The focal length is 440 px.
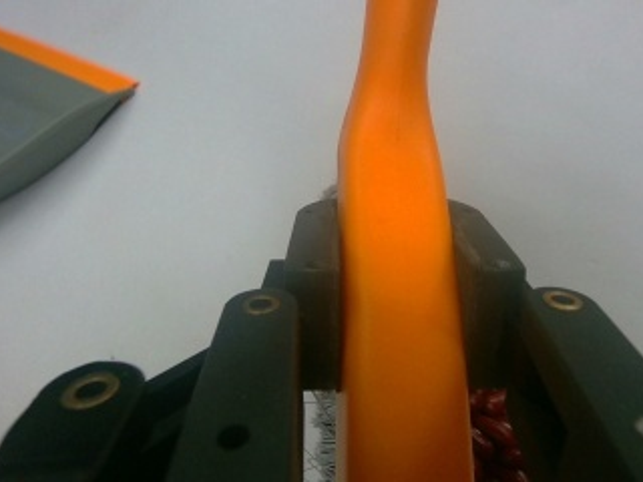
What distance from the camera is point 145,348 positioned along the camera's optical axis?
195 millimetres

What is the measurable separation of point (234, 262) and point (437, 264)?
133mm

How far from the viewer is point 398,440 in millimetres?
72

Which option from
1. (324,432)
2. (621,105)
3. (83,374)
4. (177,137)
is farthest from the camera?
(177,137)

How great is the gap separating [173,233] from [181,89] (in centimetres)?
9.1

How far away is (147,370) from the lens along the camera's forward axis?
191mm

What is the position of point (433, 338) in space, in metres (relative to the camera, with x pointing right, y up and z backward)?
(0.020, -0.018, -0.078)

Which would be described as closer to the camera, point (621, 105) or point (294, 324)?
point (294, 324)

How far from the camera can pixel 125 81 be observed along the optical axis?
0.854 ft

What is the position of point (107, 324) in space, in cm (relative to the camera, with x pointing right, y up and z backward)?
(-9.6, -3.8, -20.4)

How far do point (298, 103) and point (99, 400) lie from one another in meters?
0.19

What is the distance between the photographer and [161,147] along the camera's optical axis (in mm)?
239

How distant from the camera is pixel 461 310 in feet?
0.27

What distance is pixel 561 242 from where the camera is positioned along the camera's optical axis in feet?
0.56

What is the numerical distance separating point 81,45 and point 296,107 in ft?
0.53

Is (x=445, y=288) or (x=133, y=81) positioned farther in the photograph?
(x=133, y=81)

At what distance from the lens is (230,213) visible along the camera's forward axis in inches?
8.35

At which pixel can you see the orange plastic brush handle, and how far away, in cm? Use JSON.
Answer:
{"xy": [394, 250], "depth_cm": 8.4}
